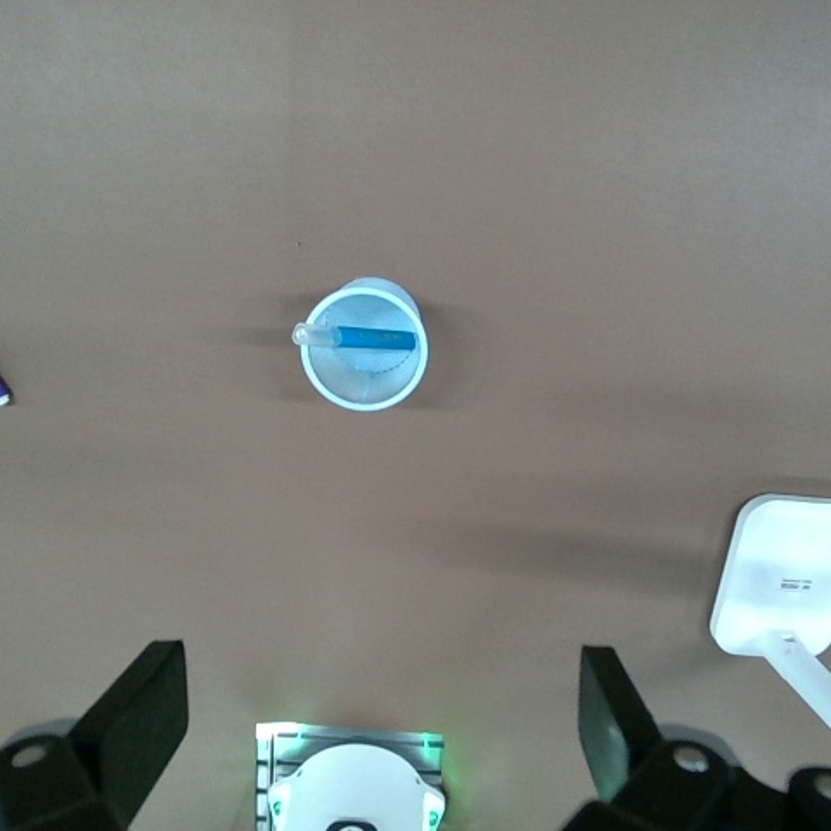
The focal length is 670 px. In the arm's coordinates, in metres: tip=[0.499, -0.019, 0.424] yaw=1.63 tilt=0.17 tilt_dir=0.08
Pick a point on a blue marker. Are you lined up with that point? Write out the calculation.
Blue marker: pixel (369, 338)
Where the gripper would land: (412, 364)
Offset right in the image: about -0.035 m
Offset up in the image: about 0.015 m
Image right, in the arm's axes = (cos(yaw), sin(yaw)) = (cos(1.63), sin(1.63)) = (-0.059, 0.998)
Image up, in the arm's axes = (-sin(yaw), cos(yaw)) = (-0.998, -0.059)
Move = offset right * image right + offset up * image up = -0.035 * (-0.059, 0.998) + 0.015 * (-0.998, -0.059) = (-0.013, -0.036) m
Goal = tip + move = (0.499, -0.019) + (-0.013, -0.036) = (0.486, -0.055) m
Length of the move = sqrt((-0.013)^2 + (-0.036)^2) = 0.038 m
Lined up (within 0.02 m)? 0.038 >= 0.02, so no
